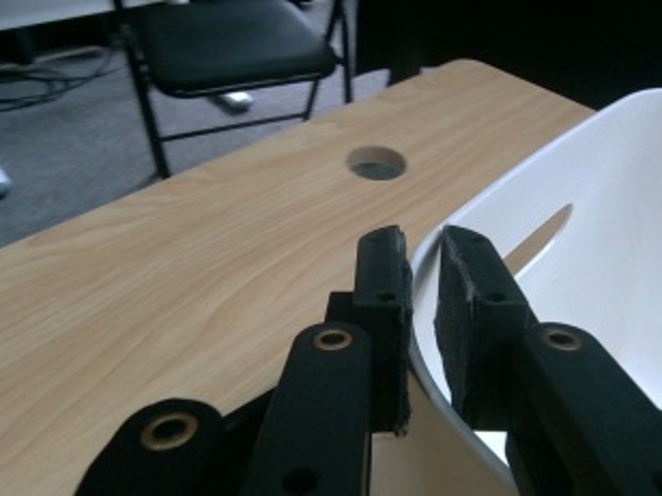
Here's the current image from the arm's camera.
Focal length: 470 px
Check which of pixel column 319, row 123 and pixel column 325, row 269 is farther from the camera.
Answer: pixel column 319, row 123
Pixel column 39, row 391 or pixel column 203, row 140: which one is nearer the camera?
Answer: pixel column 39, row 391
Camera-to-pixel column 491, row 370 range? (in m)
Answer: 0.075
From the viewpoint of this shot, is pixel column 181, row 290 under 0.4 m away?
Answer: Yep.
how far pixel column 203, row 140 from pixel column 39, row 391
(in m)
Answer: 1.313
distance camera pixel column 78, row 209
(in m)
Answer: 1.255
